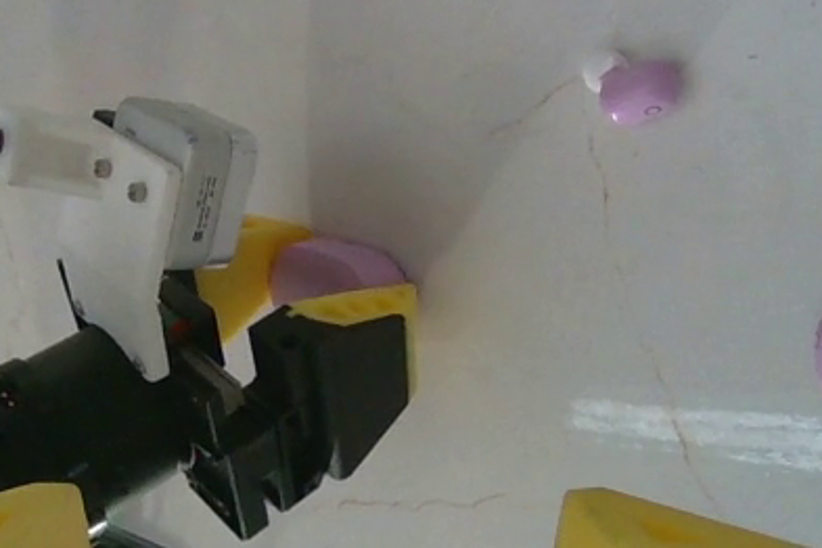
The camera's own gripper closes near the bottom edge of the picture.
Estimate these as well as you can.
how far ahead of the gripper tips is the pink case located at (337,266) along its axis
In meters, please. 0.199
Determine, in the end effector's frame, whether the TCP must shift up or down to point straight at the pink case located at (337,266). down
